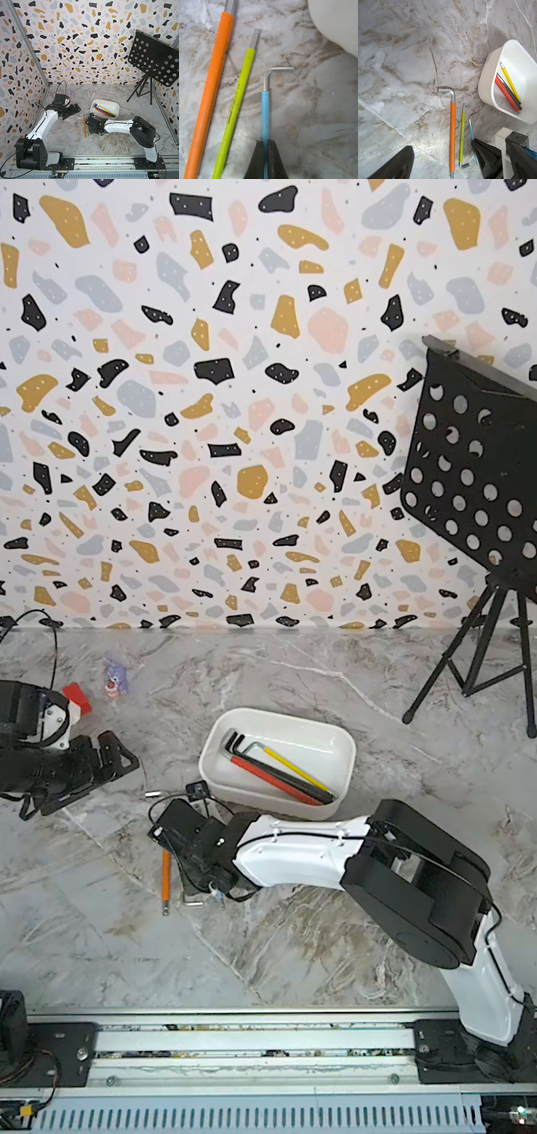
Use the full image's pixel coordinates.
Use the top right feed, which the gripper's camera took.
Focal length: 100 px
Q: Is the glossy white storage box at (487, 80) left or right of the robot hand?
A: Right
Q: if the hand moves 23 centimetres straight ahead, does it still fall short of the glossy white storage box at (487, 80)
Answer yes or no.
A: No
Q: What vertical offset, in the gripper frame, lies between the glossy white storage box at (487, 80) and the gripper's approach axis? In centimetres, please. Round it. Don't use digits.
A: Up by one centimetre
